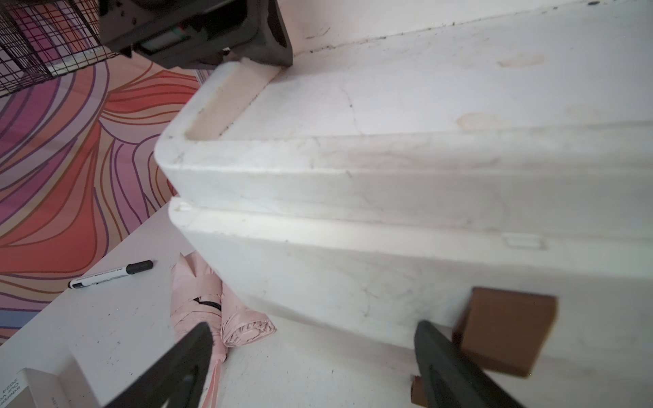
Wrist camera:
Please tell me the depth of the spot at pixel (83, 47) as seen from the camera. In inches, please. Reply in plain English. Along the camera's viewing axis, the spot at pixel (83, 47) is 14.7 inches out.
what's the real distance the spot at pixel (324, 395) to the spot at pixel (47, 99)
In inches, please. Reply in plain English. Going straight from the spot at pixel (324, 395) to the spot at pixel (47, 99) covers 23.7 inches.
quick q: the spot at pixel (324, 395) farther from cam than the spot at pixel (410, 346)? yes
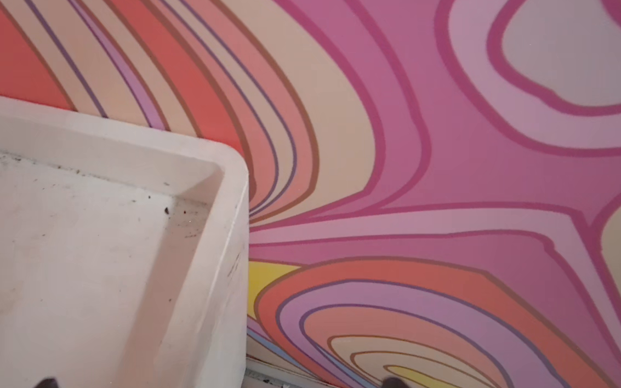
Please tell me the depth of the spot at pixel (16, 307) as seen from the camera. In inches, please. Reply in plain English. Along the camera's viewing axis, the spot at pixel (16, 307) is 7.0 inches out.
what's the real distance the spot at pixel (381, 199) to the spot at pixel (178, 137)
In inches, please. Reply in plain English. Going straight from the spot at pixel (381, 199) to the spot at pixel (178, 137) covers 4.9 inches.
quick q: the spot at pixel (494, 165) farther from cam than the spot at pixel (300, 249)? no
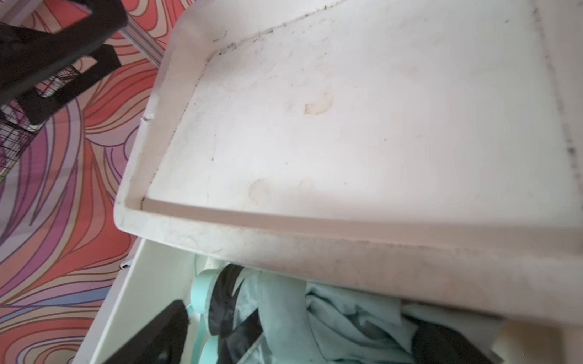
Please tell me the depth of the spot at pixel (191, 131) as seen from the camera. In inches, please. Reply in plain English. Along the camera's viewing axis, the spot at pixel (191, 131) is 8.4 inches out.
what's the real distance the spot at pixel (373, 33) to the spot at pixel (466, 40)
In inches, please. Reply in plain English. Going straight from the spot at pixel (373, 33) to the spot at pixel (466, 40) covers 2.2 inches.
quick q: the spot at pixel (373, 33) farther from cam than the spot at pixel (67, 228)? no
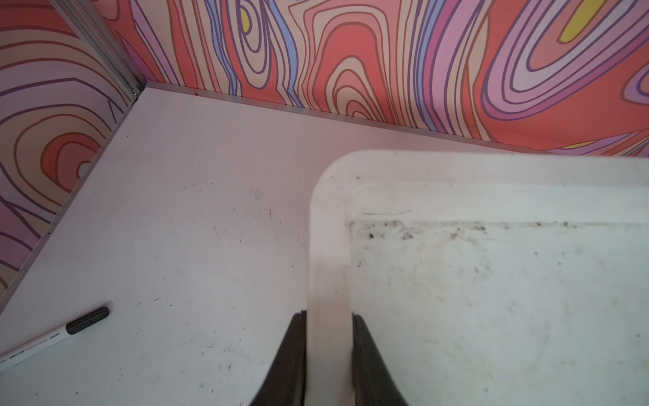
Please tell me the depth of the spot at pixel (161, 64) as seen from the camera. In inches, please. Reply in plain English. Along the camera's viewing axis, the spot at pixel (161, 64) is 17.9 inches out.
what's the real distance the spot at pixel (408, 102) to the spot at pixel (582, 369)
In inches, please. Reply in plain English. Going straight from the spot at pixel (408, 102) to the spot at pixel (582, 369) covers 17.0 inches.
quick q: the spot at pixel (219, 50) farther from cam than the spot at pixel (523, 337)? yes
